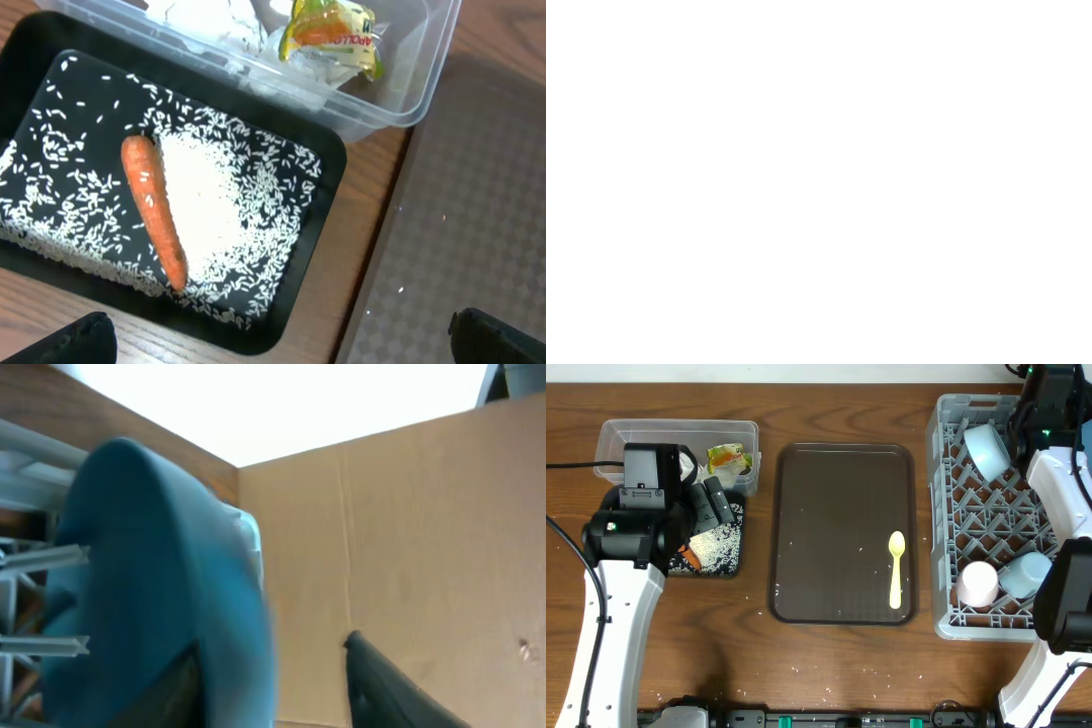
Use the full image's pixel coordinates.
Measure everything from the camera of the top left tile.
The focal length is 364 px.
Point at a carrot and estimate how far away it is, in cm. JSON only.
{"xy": [153, 212], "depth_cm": 28.3}
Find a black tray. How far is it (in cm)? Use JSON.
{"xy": [262, 331], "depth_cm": 29.8}
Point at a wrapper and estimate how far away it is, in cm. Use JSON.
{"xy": [333, 26], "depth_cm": 30.2}
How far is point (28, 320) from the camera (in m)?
0.287
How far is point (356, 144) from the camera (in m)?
0.338
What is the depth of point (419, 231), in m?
0.336
